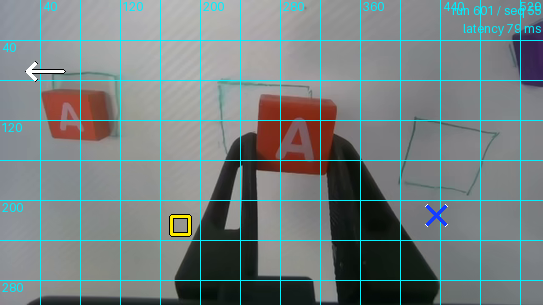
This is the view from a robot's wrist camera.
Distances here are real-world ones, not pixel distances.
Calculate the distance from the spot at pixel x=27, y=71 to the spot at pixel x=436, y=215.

28.9 cm

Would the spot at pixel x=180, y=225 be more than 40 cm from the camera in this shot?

Nope

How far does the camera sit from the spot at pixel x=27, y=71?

17.3 cm

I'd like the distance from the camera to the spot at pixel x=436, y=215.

19.2 cm

